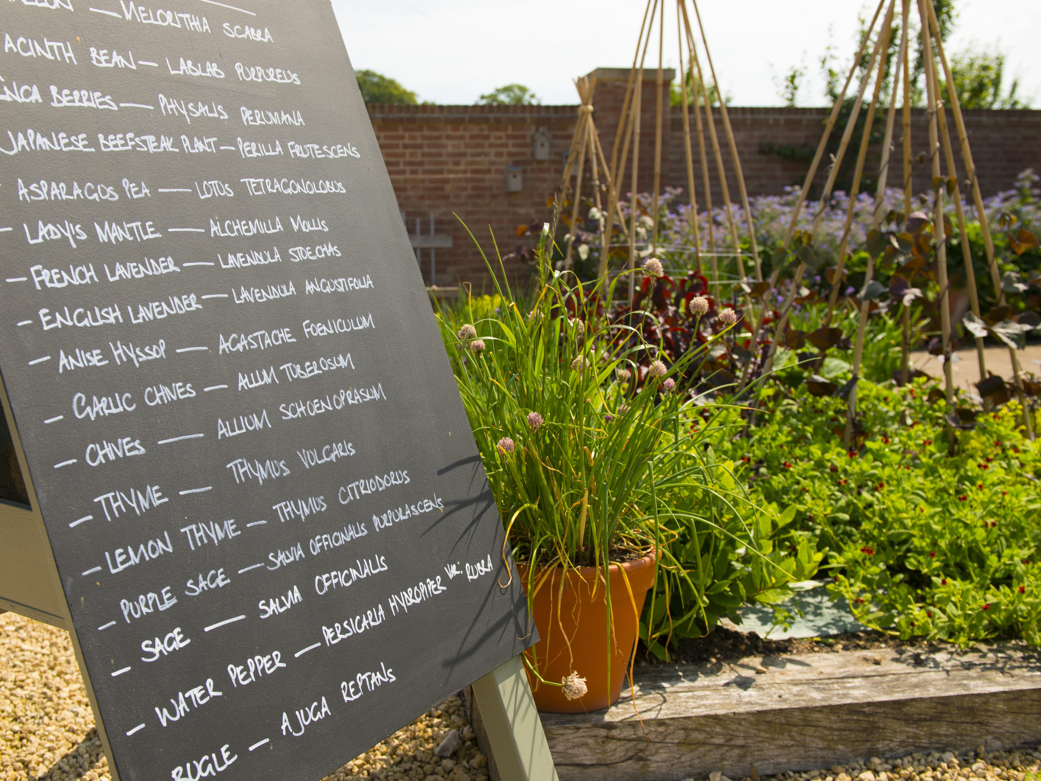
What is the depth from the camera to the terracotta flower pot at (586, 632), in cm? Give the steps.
Edges: (586, 567), (586, 712)
Real size across the view ≈ 29.7 cm
Size in the image = 712 - 567 = 145 px
Focal length ≈ 780 px
Distance from the camera = focal length · real size / size in the image = 780 · 29.7 / 145 = 159.8 cm
